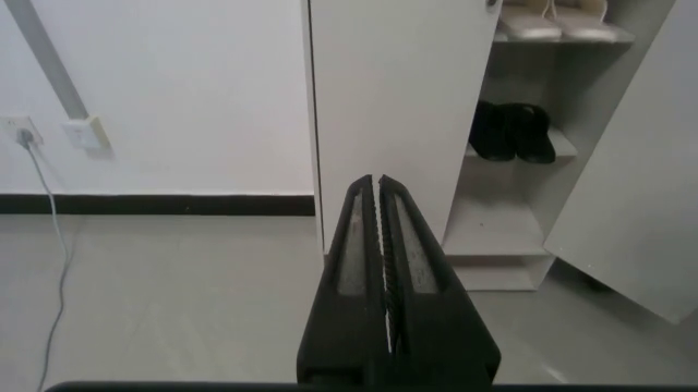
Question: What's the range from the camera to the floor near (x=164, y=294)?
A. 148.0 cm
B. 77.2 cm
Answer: B.

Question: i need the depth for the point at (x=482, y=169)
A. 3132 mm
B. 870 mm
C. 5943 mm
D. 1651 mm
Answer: B.

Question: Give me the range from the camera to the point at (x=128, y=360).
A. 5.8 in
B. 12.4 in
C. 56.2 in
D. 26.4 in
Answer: D.

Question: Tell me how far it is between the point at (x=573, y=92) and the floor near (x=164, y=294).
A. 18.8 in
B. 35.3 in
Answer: B.

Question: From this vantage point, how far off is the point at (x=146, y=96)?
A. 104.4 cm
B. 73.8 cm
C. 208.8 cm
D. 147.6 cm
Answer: B.

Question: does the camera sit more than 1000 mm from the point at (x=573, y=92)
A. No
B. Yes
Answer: A.

